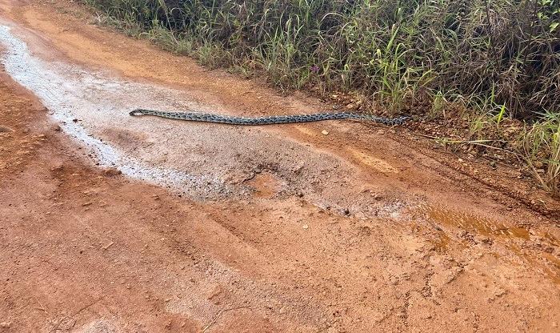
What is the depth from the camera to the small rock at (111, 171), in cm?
388.9
